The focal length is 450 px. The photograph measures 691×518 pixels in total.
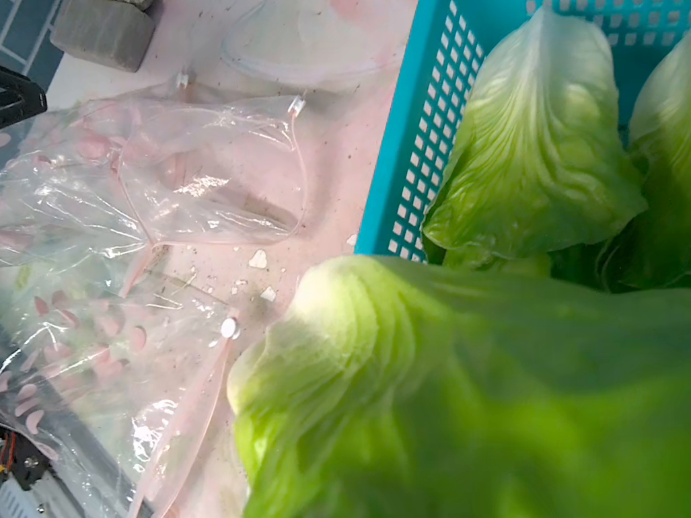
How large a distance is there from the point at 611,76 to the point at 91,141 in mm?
545

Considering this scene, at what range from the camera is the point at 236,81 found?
519 mm

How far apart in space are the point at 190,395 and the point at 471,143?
0.328 m

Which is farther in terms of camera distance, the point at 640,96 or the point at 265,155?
the point at 265,155

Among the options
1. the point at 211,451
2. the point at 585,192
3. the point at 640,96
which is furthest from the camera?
the point at 211,451

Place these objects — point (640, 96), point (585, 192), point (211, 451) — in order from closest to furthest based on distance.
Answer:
point (585, 192)
point (640, 96)
point (211, 451)

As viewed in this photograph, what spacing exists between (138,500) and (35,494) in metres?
0.190

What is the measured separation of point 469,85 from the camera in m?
0.331

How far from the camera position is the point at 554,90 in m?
0.252

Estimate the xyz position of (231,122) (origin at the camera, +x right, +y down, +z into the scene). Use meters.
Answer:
(-0.119, -0.130, 0.491)

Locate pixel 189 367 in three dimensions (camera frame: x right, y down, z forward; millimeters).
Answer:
(-156, 103, 447)

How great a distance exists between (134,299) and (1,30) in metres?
0.472

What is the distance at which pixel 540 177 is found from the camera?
0.230m

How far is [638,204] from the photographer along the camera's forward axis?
0.213m

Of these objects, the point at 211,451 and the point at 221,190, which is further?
the point at 221,190

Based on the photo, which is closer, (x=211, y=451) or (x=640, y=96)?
(x=640, y=96)

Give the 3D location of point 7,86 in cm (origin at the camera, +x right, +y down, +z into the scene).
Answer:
(-24.4, -11.4, 34.2)

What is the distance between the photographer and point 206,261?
0.472 metres

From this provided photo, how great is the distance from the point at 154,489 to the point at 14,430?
8.56 inches

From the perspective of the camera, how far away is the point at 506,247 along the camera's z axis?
0.731ft

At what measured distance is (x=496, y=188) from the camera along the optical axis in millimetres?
241

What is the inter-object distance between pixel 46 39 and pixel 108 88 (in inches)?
8.05

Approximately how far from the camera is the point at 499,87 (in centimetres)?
27.1
